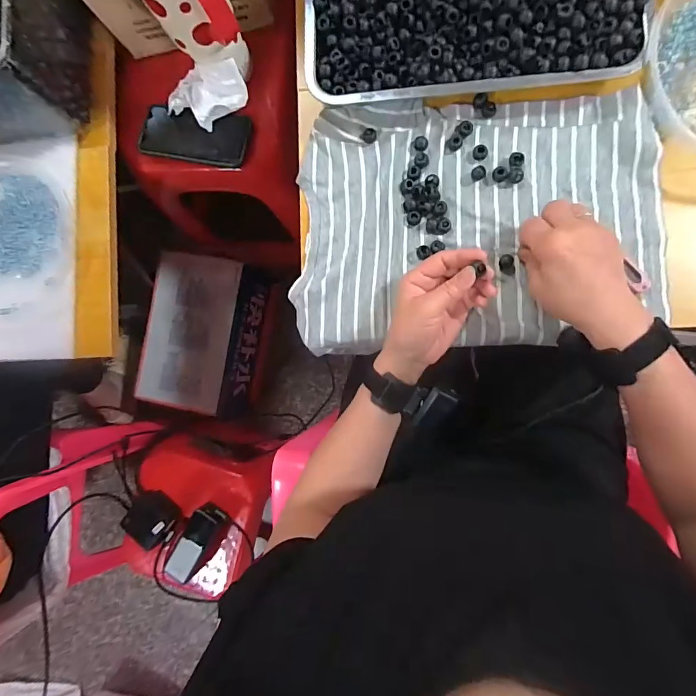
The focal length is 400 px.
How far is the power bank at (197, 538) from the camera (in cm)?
72.0
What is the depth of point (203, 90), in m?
0.53
